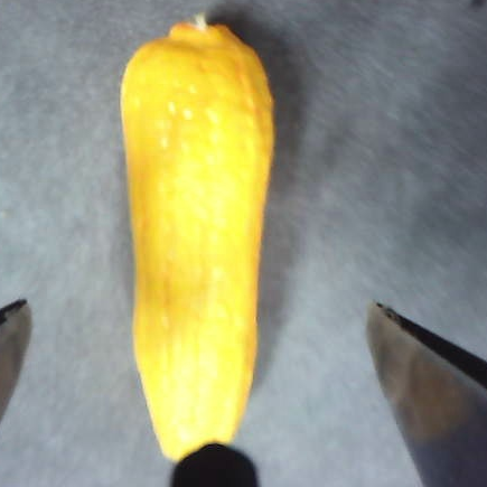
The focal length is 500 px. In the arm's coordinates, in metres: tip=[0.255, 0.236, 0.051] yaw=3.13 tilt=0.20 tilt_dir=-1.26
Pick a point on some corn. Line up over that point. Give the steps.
Corn: at (197, 231)
Going straight down, the gripper lands at: (208, 310)
Gap right in the picture ≈ -0.003 m
Gap up in the picture ≈ 0.022 m
Picture right, in the arm's axes = (cos(yaw), sin(yaw)) = (cos(3.13), sin(3.13)) = (-1.000, 0.012)
Picture up, in the arm's axes = (-sin(yaw), cos(yaw)) = (-0.012, -1.000)
Move = gap right * picture right + gap up * picture up = -0.003 * (-1.000, 0.012) + 0.022 * (-0.012, -1.000) = (0.003, -0.022) m
Goal = tip + move = (0.255, 0.236) + (0.003, -0.022) = (0.258, 0.214) m
Length of the move = sqrt(0.003^2 + (-0.022)^2) = 0.022 m
Lined up before moving (within 0.02 m)? 0.022 >= 0.02, so no
